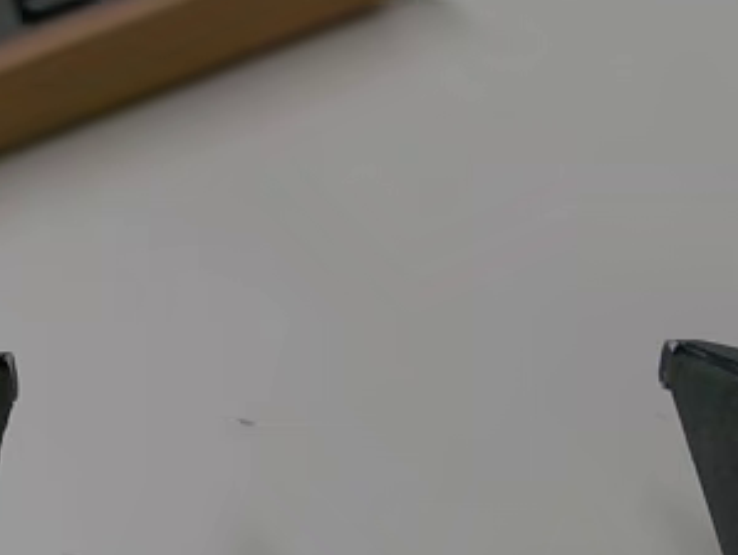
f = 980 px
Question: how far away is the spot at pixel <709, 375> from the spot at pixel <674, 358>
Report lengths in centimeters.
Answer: 0.7 centimeters or so.

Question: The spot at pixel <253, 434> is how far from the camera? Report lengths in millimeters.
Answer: Approximately 169 millimeters.

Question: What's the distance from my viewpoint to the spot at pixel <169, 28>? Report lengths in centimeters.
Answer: 21.4 centimeters or so.

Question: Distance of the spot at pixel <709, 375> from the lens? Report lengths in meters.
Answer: It's 0.101 meters away.

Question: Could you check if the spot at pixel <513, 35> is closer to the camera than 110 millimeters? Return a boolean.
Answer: False

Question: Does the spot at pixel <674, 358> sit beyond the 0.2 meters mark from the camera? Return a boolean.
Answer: False

